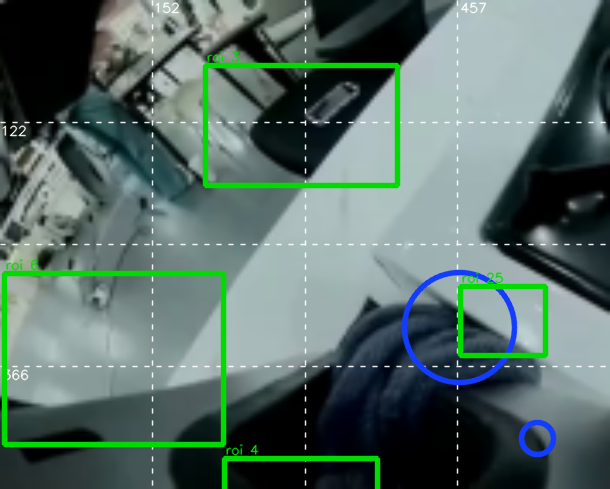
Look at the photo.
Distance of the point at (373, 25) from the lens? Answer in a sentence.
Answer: I'd estimate 36 cm.
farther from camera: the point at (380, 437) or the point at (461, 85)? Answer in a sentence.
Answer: The point at (461, 85), it's more distant.
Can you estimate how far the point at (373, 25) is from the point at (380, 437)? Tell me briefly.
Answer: 50 cm or so.
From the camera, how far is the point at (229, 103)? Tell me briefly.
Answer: Close to 235 cm.
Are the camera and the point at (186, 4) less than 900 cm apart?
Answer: yes
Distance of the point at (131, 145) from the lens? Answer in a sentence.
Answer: The point at (131, 145) sits about 161 cm away.
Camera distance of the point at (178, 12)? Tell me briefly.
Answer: 461 cm.
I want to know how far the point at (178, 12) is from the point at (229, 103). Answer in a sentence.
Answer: That's roughly 453 cm.
